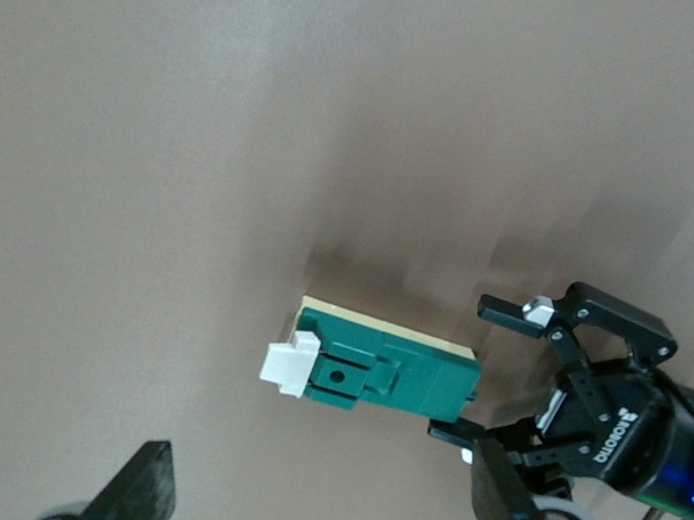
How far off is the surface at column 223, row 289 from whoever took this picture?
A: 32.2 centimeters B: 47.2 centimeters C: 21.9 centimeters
A
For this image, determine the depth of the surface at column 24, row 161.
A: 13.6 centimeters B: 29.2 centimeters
B
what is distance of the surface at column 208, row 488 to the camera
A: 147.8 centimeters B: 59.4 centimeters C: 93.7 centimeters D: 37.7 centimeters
D
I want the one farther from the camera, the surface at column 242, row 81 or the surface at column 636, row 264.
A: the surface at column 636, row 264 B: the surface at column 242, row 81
A
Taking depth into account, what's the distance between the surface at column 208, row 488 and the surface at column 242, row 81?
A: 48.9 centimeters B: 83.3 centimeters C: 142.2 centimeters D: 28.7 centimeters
D
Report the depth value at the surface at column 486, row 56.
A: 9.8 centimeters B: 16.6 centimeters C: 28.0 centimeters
C
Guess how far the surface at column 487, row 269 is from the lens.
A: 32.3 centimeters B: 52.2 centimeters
A
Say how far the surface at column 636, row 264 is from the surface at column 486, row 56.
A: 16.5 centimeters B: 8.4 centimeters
A
